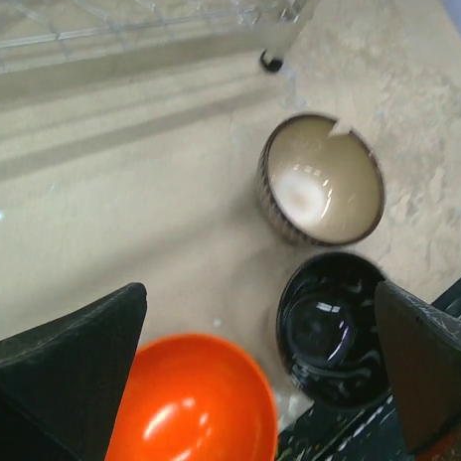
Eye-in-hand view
From the tan bowl located at (319, 177), is the gripper toward the right or left edge of the image?
[a] left
[b] right
Answer: a
If the robot picked up the orange-red bowl located at (198, 401), would it need to carry it left or right to reach the black bowl located at (328, 341)?
[a] left
[b] right
Answer: b
i need to know: does the tan bowl located at (319, 177) go farther from the camera or closer to the camera when it's moved to the orange-red bowl located at (198, 401)?
[a] farther
[b] closer
Answer: b
Up or down in the image: which way must the tan bowl located at (319, 177) move to reach the orange-red bowl located at (198, 401)?
[a] down
[b] up
Answer: a
Should the black bowl located at (328, 341) go down or up in the frame in order to reach the tan bowl located at (319, 177)?
[a] up
[b] down
Answer: a
